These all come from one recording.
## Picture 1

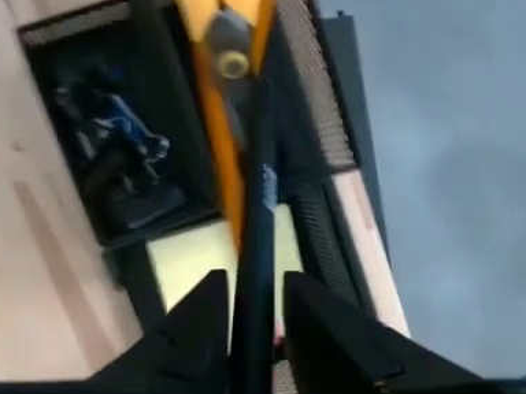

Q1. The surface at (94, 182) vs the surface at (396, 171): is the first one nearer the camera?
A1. yes

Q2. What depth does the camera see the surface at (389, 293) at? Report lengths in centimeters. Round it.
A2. approximately 27 centimetres

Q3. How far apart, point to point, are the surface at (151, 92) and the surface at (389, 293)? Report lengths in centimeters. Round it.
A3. approximately 18 centimetres

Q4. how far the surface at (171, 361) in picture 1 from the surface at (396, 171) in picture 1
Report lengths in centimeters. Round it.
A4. approximately 118 centimetres

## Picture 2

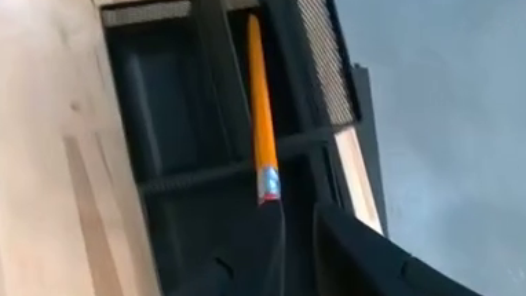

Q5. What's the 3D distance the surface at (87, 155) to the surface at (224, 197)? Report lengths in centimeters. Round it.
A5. approximately 8 centimetres

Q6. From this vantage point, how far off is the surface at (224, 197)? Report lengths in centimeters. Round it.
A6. approximately 28 centimetres

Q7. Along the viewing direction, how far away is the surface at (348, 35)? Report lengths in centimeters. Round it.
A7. approximately 124 centimetres

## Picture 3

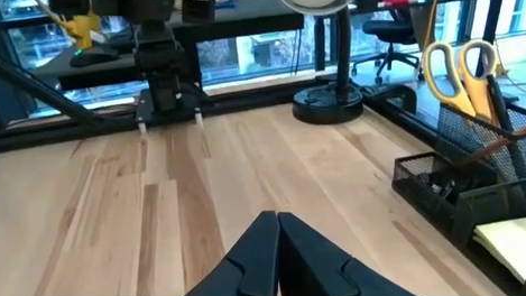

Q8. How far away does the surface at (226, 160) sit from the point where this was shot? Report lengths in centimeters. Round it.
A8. approximately 55 centimetres

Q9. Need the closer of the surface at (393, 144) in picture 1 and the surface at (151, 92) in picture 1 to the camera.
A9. the surface at (151, 92) in picture 1

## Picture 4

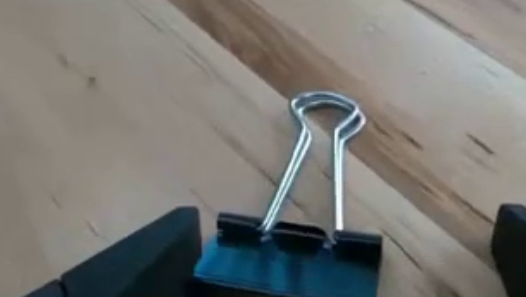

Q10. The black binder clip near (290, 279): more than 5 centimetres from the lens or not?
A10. yes

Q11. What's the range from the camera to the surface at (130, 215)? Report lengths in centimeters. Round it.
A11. approximately 10 centimetres

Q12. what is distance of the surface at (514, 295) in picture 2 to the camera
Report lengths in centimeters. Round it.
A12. approximately 124 centimetres

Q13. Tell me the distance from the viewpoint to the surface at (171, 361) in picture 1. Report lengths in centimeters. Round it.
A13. approximately 6 centimetres

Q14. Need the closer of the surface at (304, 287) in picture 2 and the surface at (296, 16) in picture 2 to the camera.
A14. the surface at (296, 16) in picture 2

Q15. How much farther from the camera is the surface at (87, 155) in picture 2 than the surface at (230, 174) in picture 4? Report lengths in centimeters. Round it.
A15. 16 centimetres

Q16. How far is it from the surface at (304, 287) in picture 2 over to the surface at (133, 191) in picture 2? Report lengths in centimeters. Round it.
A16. approximately 12 centimetres

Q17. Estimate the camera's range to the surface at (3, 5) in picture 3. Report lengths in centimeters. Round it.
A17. approximately 327 centimetres

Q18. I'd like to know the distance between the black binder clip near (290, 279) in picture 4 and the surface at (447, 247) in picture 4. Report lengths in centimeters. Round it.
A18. approximately 3 centimetres

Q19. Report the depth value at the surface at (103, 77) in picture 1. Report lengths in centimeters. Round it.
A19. approximately 22 centimetres

